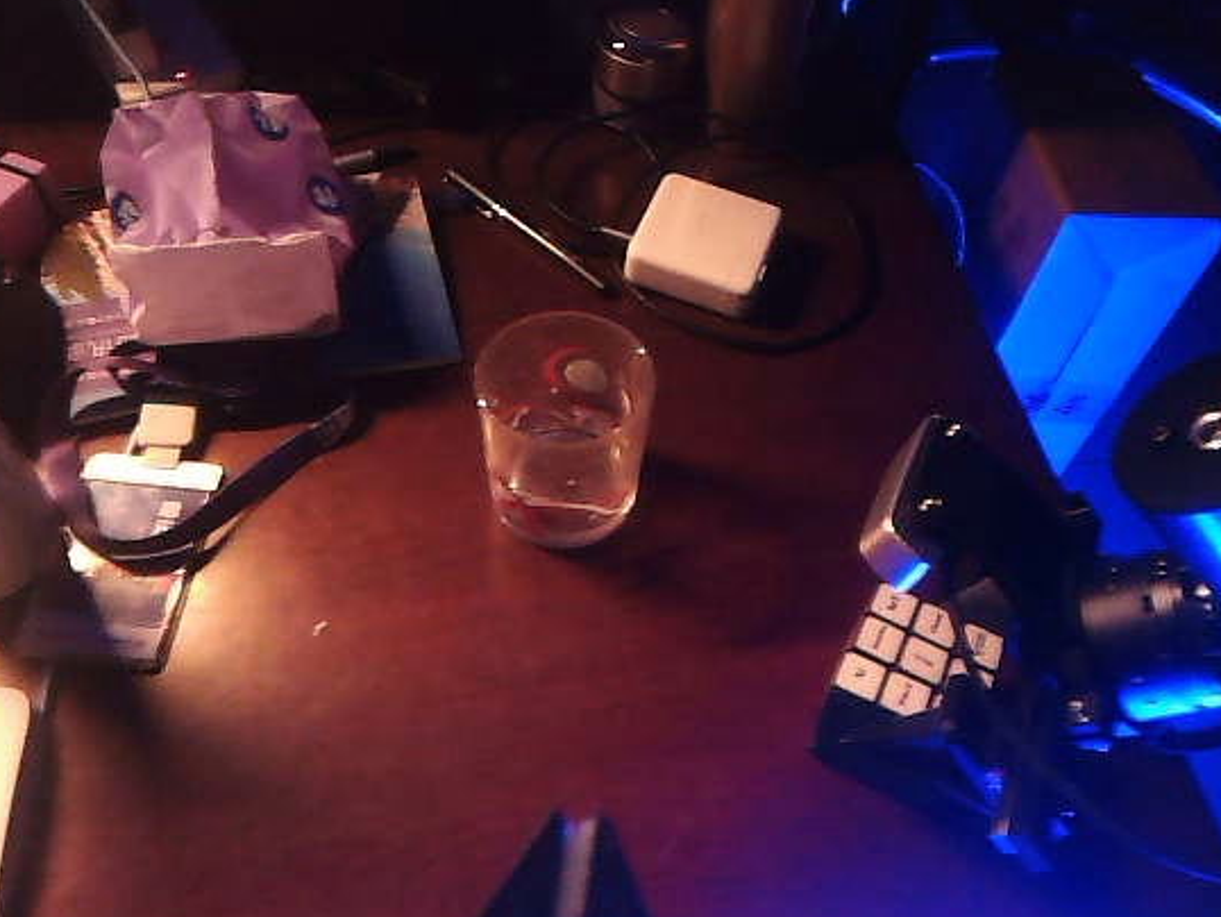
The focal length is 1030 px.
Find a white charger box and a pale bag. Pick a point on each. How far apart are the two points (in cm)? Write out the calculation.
White charger box: pixel (700, 246), depth ≈ 60.2 cm
Pale bag: pixel (232, 246), depth ≈ 48.7 cm
Offset across the image ≈ 22.4 cm
Depth offset = 60.2 - 48.7 = 11.5 cm
Straight-line distance = sqrt(offset across the image^2 + depth offset^2) = sqrt(22.4^2 + 11.5^2) = 25.2 cm
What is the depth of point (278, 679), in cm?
45.4
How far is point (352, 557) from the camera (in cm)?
49.3
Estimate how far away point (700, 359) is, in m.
0.59
